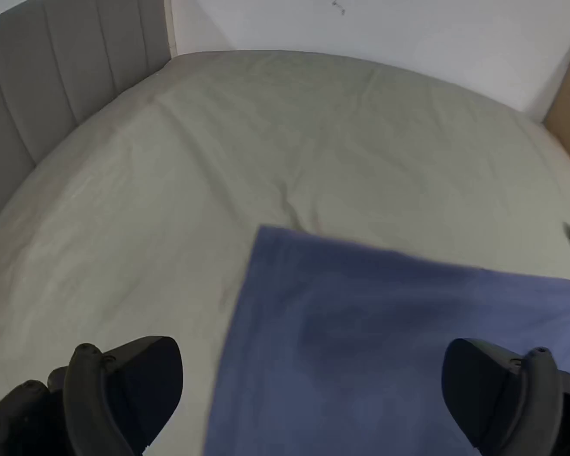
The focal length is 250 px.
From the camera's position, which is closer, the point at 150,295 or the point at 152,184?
the point at 150,295

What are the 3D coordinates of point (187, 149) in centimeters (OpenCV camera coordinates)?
(-13.4, -10.5, 30.8)

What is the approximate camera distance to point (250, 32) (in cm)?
65.1

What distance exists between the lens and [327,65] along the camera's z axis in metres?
0.56

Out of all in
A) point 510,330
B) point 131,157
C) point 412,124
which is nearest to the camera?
point 510,330

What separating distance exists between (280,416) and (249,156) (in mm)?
270

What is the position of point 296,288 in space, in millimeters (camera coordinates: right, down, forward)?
(9, 48, 191)

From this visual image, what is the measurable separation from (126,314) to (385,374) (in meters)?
0.21

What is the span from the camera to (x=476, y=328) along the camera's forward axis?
0.517 ft

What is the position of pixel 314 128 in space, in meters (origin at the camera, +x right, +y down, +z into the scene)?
(0.041, -0.144, 0.337)

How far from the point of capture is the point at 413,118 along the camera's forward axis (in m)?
0.38

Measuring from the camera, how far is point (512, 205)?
25.0cm

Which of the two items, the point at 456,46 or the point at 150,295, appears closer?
the point at 150,295

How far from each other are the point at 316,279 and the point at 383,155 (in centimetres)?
20.4

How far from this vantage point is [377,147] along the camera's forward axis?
0.31 meters

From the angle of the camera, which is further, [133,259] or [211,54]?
[211,54]

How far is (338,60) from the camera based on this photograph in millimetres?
599

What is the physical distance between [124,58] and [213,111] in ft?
1.49

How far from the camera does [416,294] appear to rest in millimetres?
183

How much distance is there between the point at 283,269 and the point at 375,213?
112 mm

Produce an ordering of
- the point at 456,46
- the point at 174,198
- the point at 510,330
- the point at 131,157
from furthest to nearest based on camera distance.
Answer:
1. the point at 456,46
2. the point at 131,157
3. the point at 174,198
4. the point at 510,330

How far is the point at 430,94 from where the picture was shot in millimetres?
482

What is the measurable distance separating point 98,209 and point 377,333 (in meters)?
0.32
